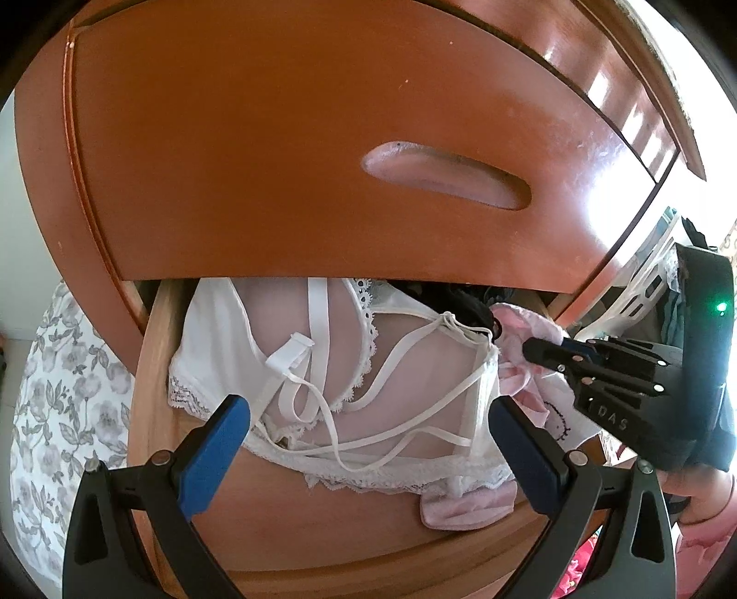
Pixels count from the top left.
Q1. Give the 3D distance separating the spot at pixel (x=420, y=388) and the spot at pixel (x=140, y=447).
A1. 17.2cm.

Q2. Tell me the distance between the spot at pixel (x=589, y=413) and the spot at pixel (x=224, y=410).
A2. 16.9cm.

Q3. Give me the depth of the spot at pixel (x=589, y=413).
A3. 10.7cm.

Q4. how much farther is the spot at pixel (x=482, y=271) compared to the spot at pixel (x=140, y=447)
A4. 7.8cm.

